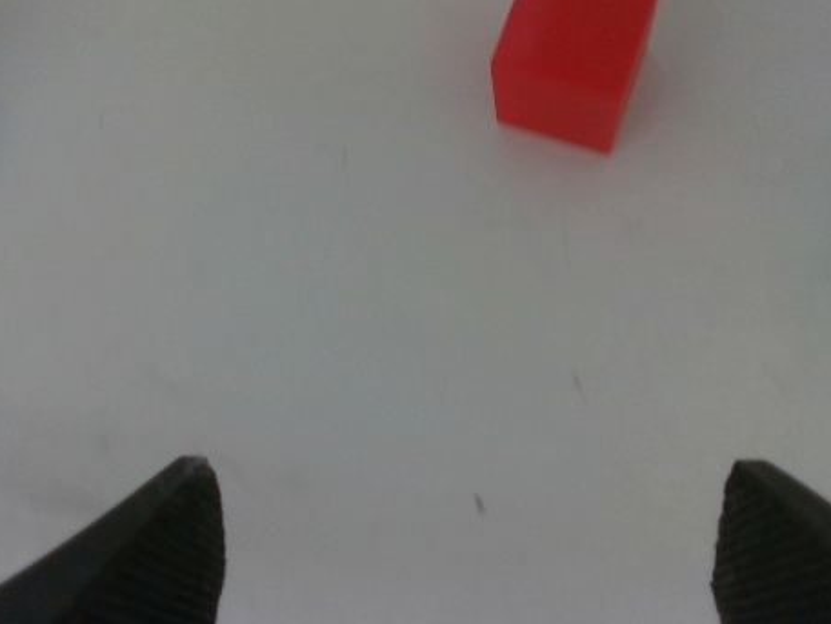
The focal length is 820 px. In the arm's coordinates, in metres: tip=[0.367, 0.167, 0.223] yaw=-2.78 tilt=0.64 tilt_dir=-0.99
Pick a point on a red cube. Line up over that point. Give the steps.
Red cube: pixel (575, 59)
Spot straight below the gripper: (530, 522)
Offset right in the image ~ 0.022 m
Offset up in the image ~ 0.164 m
Image right, in the arm's axes = (cos(yaw), sin(yaw)) = (cos(-2.78), sin(-2.78)) = (-0.935, -0.354)
Image up, in the arm's axes = (-sin(yaw), cos(yaw)) = (0.354, -0.935)
Move = offset right * image right + offset up * image up = 0.022 * (-0.935, -0.354) + 0.164 * (0.354, -0.935) = (0.037, -0.161) m
Goal = tip + move = (0.367, 0.167) + (0.037, -0.161) = (0.404, 0.006) m
Length of the move = sqrt(0.037**2 + (-0.161)**2) = 0.165 m
Lined up before moving (within 0.02 m)? 0.165 >= 0.02, so no
